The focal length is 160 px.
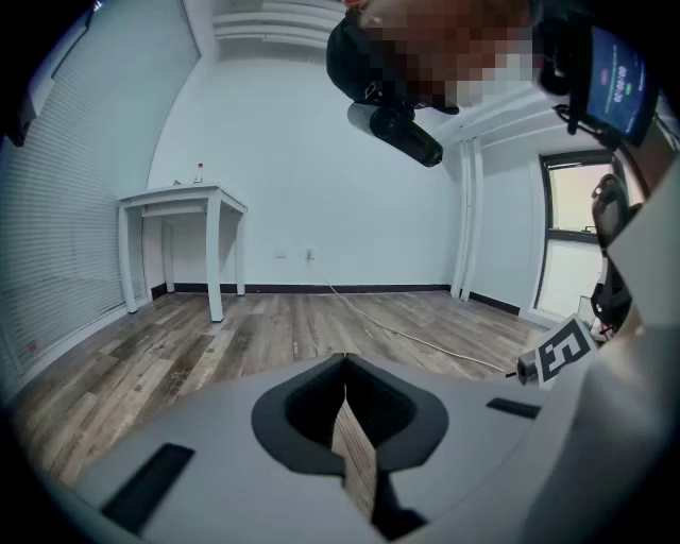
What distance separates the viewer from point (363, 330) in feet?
2.891

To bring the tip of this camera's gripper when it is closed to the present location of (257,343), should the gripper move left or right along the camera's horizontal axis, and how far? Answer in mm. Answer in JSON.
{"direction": "left", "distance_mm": 402}

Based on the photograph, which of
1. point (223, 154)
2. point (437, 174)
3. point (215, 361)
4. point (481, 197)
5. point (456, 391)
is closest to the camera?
point (456, 391)

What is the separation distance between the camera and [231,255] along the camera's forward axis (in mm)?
1209

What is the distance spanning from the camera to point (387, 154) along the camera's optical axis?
144.1 cm

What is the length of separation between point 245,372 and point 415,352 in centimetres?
74.0

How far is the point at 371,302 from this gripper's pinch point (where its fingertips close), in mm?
1326

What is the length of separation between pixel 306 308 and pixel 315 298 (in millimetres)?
248

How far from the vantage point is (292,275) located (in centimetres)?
141.8

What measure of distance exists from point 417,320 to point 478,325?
513 millimetres

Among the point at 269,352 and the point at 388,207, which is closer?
the point at 269,352

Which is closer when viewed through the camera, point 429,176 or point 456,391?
point 456,391

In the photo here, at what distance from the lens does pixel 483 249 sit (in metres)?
1.528

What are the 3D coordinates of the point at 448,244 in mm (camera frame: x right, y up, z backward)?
(1456, 391, -1945)

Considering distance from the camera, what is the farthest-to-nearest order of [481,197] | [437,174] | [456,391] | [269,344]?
[437,174]
[481,197]
[269,344]
[456,391]

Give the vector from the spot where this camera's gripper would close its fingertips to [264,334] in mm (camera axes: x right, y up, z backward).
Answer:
(-410, -257, -627)

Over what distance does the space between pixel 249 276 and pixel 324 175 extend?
1134 mm

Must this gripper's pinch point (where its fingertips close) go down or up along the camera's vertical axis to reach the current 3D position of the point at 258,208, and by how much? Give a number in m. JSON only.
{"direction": "up", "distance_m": 0.602}

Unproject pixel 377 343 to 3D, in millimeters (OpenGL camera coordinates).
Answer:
(176, -357, -759)

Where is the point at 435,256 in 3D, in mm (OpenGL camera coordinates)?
(1192, 217, -1895)

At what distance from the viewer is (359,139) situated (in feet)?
4.340

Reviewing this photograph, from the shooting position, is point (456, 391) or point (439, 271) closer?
point (456, 391)

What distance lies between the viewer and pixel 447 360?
24.17 inches

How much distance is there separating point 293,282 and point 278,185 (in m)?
0.870

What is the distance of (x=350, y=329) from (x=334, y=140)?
1634 millimetres

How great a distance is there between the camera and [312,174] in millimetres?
1282

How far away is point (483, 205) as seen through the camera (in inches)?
57.06
